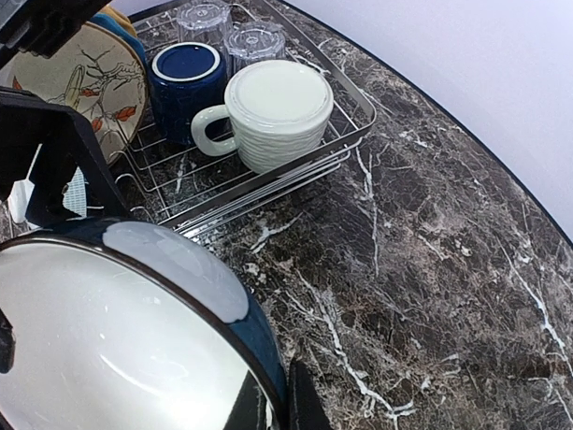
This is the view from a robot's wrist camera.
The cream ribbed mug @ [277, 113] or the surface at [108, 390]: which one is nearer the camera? The surface at [108, 390]
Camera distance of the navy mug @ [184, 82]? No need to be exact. 274 mm
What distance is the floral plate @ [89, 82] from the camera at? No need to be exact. 262 mm
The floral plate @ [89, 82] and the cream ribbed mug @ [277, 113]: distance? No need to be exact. 196 mm
